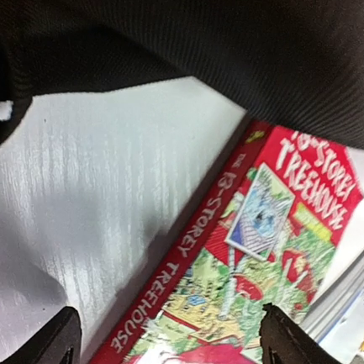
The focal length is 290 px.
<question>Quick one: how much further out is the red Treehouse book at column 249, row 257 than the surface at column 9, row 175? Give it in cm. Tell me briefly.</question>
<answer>Around 5.5 cm deeper.</answer>
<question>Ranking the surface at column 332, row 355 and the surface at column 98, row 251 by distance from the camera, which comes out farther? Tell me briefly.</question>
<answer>The surface at column 332, row 355 is further.</answer>
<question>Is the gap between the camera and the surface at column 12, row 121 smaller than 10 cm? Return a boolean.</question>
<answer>True</answer>
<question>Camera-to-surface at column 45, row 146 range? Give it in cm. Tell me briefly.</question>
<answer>Somewhere near 8.5 cm.</answer>
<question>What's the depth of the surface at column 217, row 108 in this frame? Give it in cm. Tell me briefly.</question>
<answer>That's 12.7 cm.</answer>
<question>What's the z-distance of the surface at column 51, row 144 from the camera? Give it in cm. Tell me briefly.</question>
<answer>Estimated at 8.6 cm.</answer>
